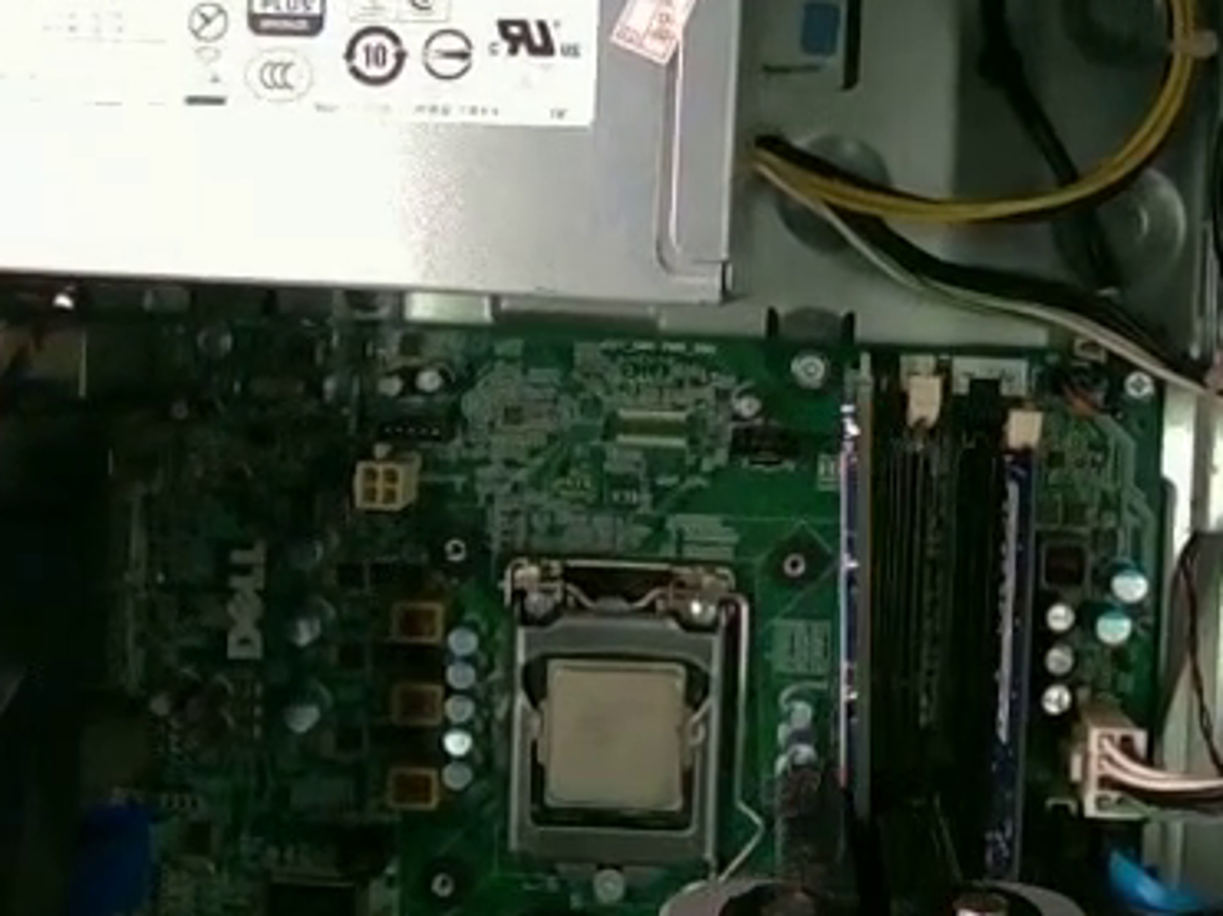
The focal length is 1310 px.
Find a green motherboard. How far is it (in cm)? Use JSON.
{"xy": [492, 611], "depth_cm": 28.8}
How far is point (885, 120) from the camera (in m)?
0.30
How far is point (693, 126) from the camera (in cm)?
14.7
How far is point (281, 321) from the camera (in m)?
0.29
